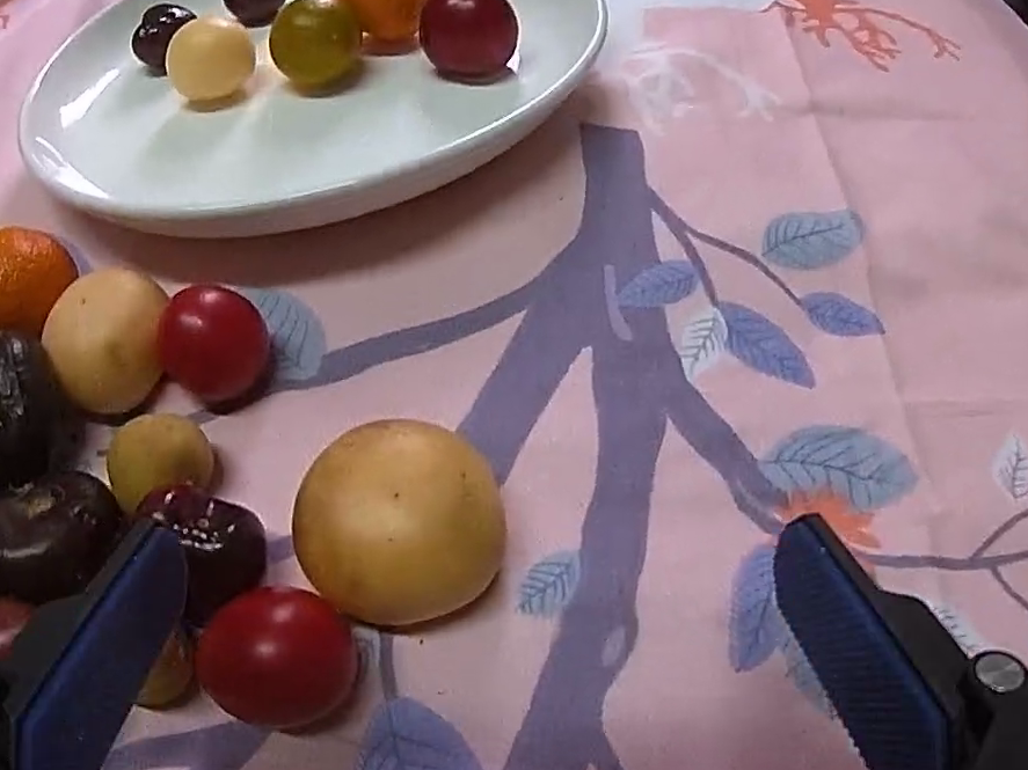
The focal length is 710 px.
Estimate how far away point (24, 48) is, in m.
0.371
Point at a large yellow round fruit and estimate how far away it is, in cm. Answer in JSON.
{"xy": [400, 519], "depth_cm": 13.6}
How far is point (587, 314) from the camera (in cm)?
20.7
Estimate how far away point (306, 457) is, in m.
0.180
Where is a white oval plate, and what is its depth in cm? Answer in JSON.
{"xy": [103, 132], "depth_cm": 27.5}
